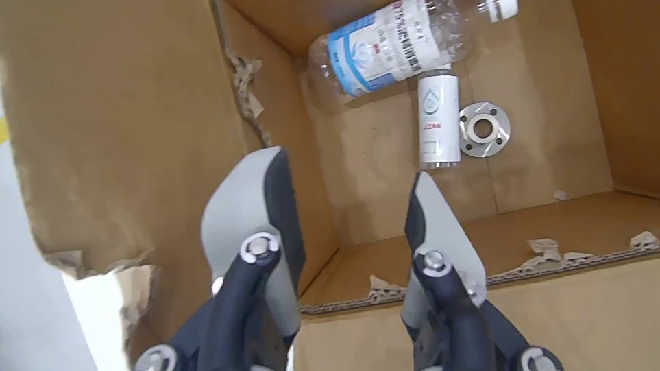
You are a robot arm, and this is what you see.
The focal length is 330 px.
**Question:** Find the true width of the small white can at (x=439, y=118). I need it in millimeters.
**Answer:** About 36 mm.

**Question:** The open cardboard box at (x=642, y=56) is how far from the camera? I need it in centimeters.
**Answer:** About 23.1 cm.

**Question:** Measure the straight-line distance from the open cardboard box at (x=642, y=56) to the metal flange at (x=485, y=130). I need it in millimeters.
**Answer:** About 131 mm.

